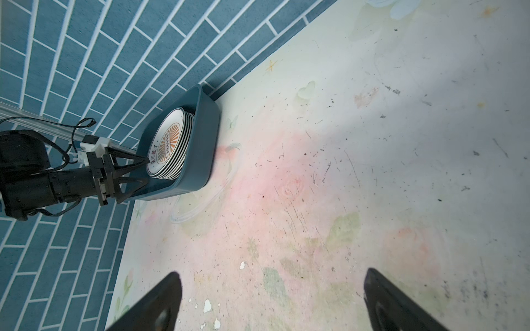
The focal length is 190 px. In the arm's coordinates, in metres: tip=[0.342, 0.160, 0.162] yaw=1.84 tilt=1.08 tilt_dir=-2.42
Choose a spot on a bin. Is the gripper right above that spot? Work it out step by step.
Bin: at (200, 152)
Where the gripper would land: (356, 273)
Gap right in the picture ≈ -0.261 m
Gap up in the picture ≈ 0.215 m
Picture right, in the arm's axes = (cos(yaw), sin(yaw)) = (cos(1.84), sin(1.84)) = (-0.266, 0.964)
Picture up, in the arm's axes = (-sin(yaw), cos(yaw)) = (-0.964, -0.266)
Move = gap right · picture right + gap up · picture up = -0.261 · (-0.266, 0.964) + 0.215 · (-0.964, -0.266) = (-0.138, -0.309) m
Target = tip + move = (0.342, 0.160) + (-0.138, -0.309) = (0.204, -0.149) m
Distance to move = √((-0.138)² + (-0.309)²) = 0.338 m
Lined up (within 0.02 m)? 0.338 ≥ 0.02, so no
